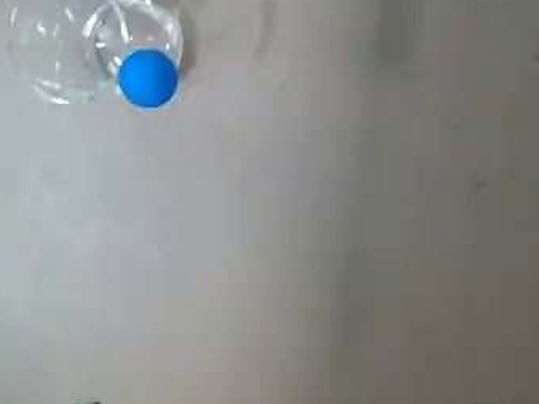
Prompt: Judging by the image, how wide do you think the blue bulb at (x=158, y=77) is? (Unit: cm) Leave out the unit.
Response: 4.0

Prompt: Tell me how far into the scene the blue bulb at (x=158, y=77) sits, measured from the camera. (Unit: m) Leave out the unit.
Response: 0.424

